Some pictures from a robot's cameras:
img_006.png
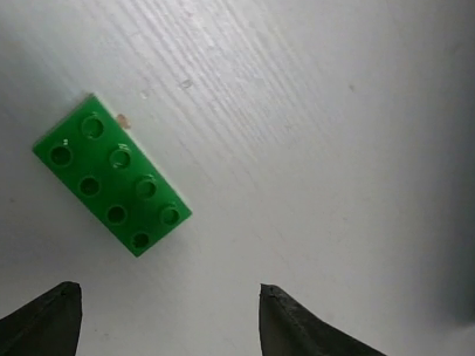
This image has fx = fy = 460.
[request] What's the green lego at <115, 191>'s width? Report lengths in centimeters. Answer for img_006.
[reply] About 3.1 cm.
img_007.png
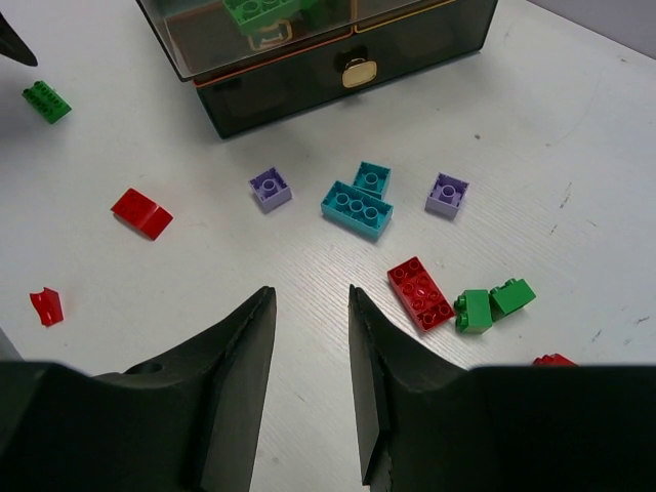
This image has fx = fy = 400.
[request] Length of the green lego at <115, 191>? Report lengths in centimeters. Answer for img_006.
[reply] About 6.3 cm.
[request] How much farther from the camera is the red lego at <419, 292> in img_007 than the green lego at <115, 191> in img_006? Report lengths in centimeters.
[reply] 16.9 cm.
